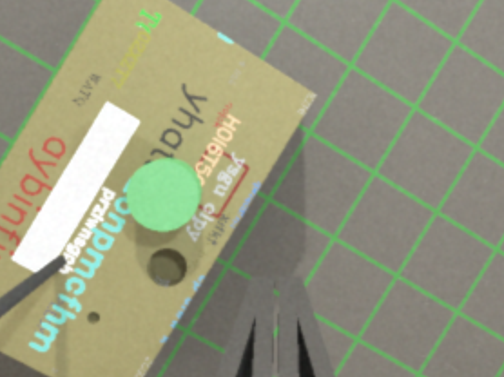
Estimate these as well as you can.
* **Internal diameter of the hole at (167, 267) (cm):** 1.5
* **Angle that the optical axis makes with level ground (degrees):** 83
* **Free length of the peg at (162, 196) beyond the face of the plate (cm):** 1.5
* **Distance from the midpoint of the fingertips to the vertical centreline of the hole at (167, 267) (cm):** 4.0
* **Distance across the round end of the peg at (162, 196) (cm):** 2.5
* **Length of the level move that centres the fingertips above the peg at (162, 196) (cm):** 3.5
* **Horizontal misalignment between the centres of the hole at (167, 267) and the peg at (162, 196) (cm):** 2.9
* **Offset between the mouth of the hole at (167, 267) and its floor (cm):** 0.9
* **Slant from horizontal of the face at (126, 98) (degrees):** 0
